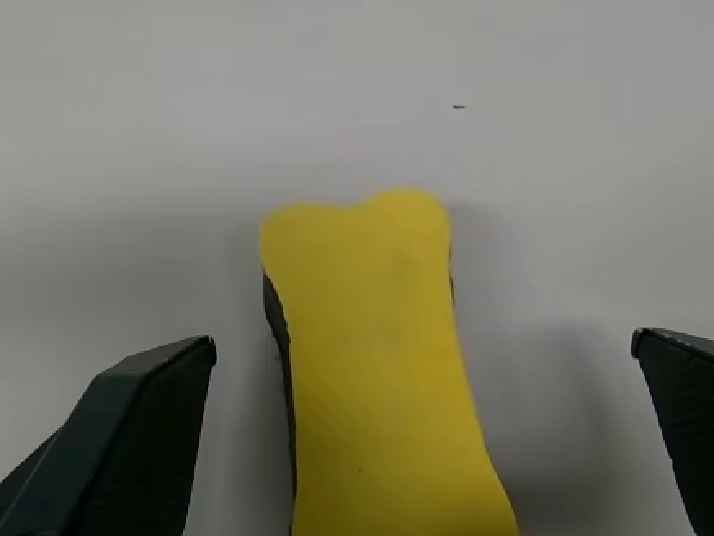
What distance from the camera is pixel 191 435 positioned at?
0.283 feet

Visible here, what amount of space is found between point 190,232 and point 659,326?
94mm

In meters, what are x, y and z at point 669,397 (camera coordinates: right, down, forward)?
(0.045, 0.019, 0.092)

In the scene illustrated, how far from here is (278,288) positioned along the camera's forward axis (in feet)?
0.351

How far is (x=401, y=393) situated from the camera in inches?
3.94

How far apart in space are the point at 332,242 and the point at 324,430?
0.033m

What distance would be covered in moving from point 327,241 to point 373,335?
19mm

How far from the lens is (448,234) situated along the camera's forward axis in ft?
0.377

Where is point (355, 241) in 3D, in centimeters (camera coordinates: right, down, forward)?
(0.0, -0.5, 11.2)

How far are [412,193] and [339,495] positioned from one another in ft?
0.178

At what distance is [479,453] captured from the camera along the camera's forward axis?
97mm

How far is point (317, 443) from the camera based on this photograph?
96 millimetres

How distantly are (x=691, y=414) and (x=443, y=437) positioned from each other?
0.035 metres

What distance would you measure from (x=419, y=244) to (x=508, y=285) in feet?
0.083

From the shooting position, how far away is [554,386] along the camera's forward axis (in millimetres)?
117

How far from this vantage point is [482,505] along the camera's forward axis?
0.306ft

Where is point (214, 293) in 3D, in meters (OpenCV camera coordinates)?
(-0.028, 0.005, 0.127)

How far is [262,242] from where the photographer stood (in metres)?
0.111
